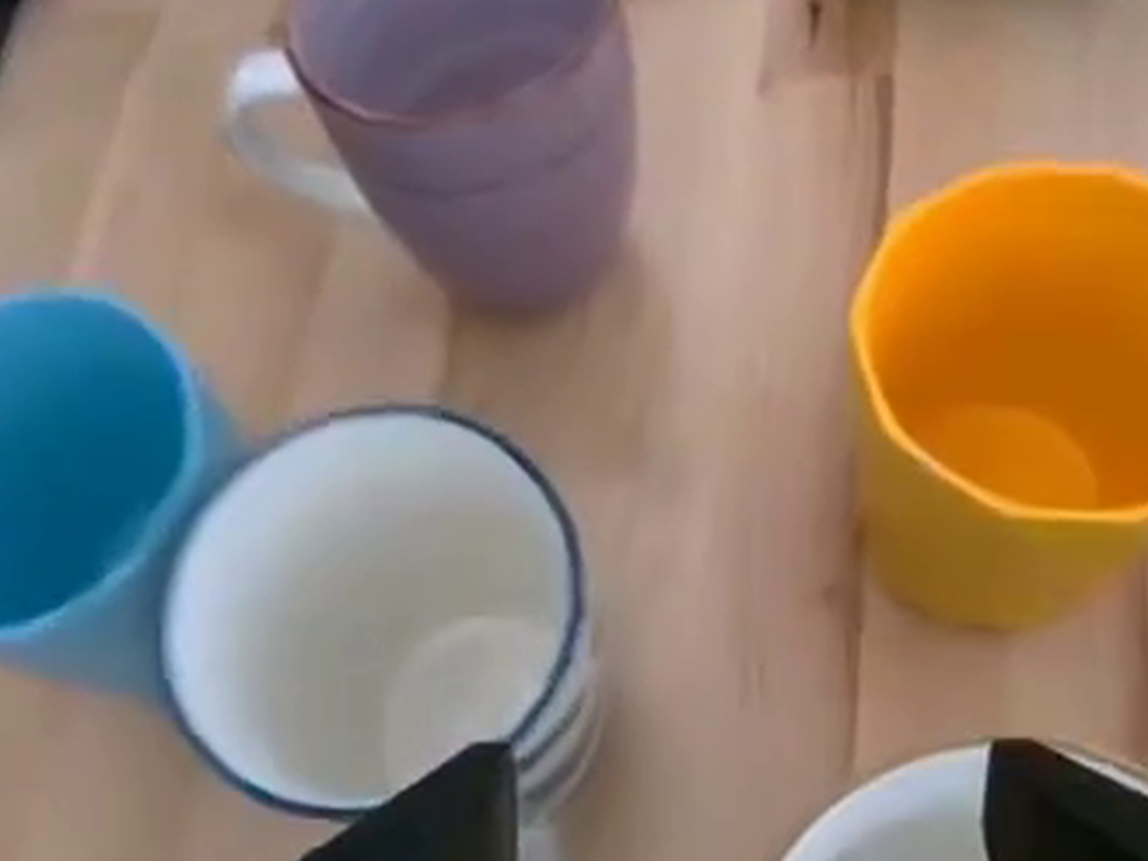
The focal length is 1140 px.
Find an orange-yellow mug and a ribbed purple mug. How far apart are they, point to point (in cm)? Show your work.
Orange-yellow mug: pixel (1065, 313), depth ≈ 28.6 cm
Ribbed purple mug: pixel (460, 61), depth ≈ 30.5 cm
Offset across the image ≈ 17.2 cm
Depth offset = 30.5 - 28.6 = 1.9 cm
Straight-line distance = sqrt(offset across the image^2 + depth offset^2) = sqrt(17.2^2 + 1.9^2) = 17.3 cm
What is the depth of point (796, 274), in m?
0.365
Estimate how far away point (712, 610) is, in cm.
32.9
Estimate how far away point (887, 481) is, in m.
0.262
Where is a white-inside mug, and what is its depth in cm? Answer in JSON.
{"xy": [372, 631], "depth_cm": 28.5}
